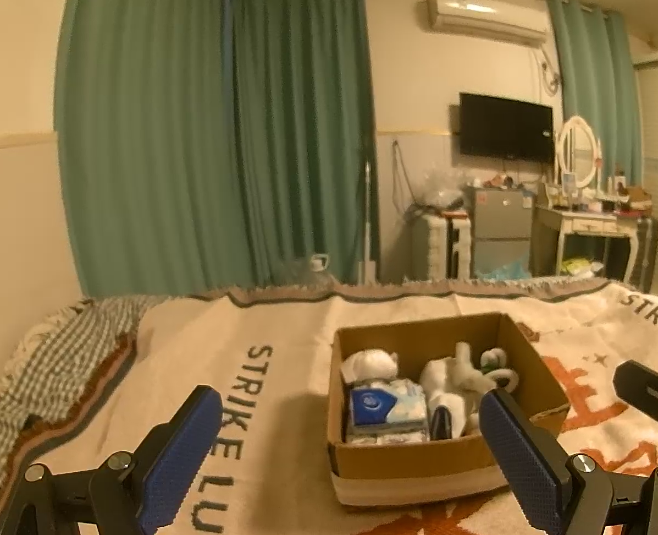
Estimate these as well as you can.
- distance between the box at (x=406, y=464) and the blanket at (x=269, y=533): 16 centimetres
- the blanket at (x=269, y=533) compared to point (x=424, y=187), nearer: the blanket at (x=269, y=533)
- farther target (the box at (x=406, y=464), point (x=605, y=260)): point (x=605, y=260)
